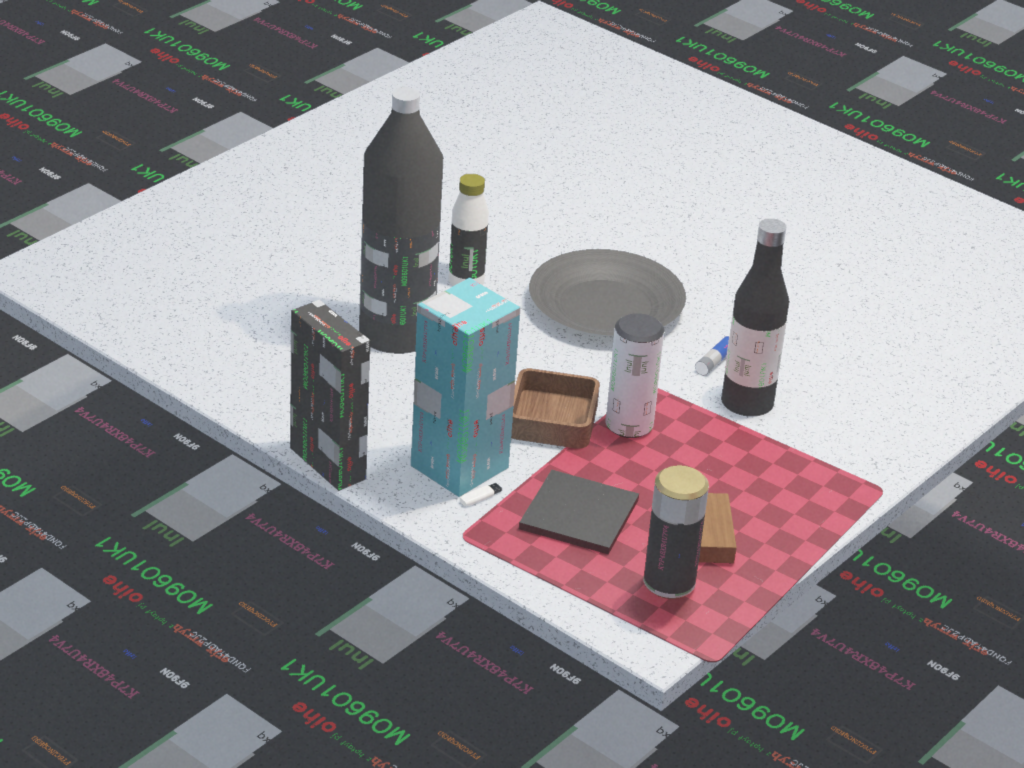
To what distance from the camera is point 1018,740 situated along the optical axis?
11.095ft

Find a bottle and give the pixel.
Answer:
(469, 231)

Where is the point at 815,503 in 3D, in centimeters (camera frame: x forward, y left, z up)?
(255.9, -32.2, -12.7)

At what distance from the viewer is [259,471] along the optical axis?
3.779 metres

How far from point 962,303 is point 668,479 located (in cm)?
69.4

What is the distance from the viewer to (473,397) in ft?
8.105

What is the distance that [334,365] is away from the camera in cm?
244.8

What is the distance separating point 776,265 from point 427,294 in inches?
15.75

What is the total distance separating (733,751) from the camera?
10.925 feet

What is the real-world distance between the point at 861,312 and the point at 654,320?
389mm

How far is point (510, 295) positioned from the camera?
2.855 metres

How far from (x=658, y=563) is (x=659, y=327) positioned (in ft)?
0.983

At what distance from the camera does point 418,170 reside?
8.567 ft

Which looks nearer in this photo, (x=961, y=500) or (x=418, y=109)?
(x=418, y=109)

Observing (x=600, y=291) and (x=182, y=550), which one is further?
(x=182, y=550)

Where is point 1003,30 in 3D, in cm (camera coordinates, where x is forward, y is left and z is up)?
(518.9, -105.7, 76.0)

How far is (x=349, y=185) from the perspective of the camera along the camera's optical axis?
303.9 centimetres

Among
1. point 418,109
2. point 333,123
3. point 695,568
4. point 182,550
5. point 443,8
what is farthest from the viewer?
point 443,8

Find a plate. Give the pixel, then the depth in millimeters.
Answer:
(605,289), 2871 millimeters
